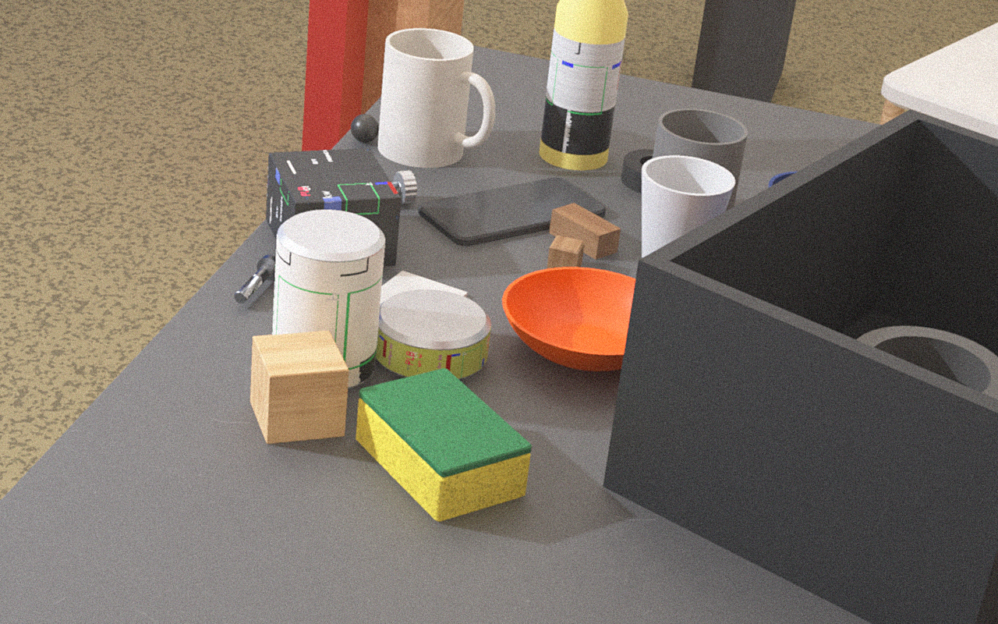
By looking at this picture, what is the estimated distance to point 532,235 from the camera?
58.76 inches

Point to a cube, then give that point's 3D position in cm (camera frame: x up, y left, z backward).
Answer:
(565, 253), at (4.7, -5.4, -142.2)

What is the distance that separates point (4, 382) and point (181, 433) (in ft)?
4.154

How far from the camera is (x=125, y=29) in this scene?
11.609 ft

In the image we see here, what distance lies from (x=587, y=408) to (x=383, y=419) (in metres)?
0.175

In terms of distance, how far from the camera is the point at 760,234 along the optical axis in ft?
3.912

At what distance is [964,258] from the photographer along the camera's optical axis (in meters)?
1.365

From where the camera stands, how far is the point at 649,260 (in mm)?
1092

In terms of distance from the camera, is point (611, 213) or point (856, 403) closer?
point (856, 403)

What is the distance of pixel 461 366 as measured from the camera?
126.2 cm

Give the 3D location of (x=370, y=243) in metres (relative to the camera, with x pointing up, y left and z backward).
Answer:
(0.047, 0.087, -1.206)

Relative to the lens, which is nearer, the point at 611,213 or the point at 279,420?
the point at 279,420

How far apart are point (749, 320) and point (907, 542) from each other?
6.28 inches

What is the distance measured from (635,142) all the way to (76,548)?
799 millimetres

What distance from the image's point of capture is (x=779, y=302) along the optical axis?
4.146 feet

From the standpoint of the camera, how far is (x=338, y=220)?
1232 millimetres

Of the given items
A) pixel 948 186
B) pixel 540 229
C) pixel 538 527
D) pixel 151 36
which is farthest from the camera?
pixel 151 36

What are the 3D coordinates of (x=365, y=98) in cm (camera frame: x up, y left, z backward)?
(34.4, 21.6, -285.5)
